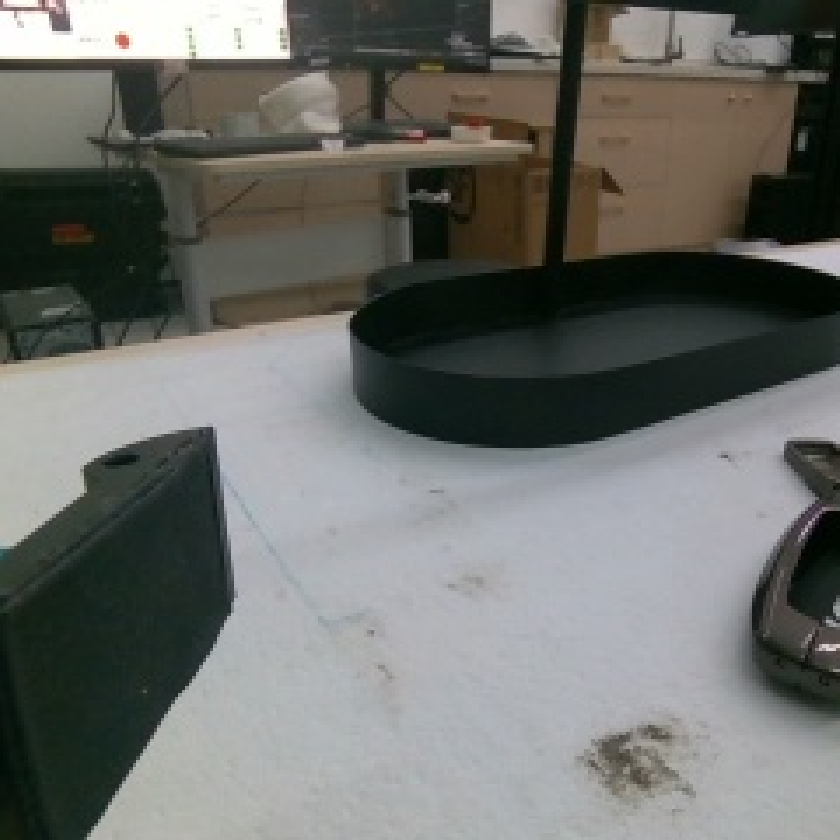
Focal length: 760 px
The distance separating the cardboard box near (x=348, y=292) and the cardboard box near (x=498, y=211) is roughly 541 millimeters.
